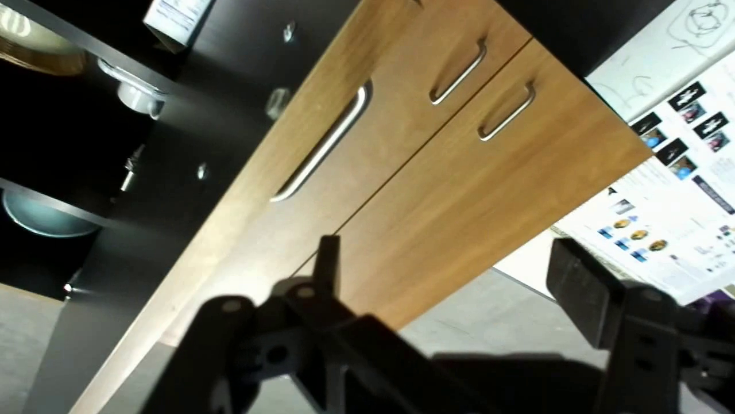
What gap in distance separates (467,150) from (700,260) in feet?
4.22

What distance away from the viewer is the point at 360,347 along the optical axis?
0.09 meters

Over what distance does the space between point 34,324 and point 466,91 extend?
1.90 m

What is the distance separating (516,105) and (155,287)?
54.4 centimetres

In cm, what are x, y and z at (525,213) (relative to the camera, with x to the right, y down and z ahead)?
(29.0, 0.8, 77.7)

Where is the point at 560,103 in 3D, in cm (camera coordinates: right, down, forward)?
(28.3, -15.5, 62.2)

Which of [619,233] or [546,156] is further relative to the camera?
[619,233]

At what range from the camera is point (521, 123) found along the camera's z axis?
645 mm

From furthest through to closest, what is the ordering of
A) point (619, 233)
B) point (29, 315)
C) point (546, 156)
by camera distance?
point (29, 315) → point (619, 233) → point (546, 156)

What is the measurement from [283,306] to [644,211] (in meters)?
1.51

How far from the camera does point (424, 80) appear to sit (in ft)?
2.02

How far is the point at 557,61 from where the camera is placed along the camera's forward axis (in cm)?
57.5

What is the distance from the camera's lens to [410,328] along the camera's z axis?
182.0cm

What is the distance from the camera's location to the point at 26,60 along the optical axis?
661mm

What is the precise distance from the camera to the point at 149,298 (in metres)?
0.26

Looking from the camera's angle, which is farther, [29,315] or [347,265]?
[29,315]

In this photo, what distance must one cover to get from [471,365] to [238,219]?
0.510ft

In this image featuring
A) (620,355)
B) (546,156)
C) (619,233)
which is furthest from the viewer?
(619,233)

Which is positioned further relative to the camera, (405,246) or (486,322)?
(486,322)

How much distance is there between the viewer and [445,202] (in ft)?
2.48

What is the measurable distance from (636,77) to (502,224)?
2.020ft

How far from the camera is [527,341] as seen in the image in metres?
1.87

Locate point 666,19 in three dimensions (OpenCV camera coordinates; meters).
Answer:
(0.685, -0.433, 0.968)
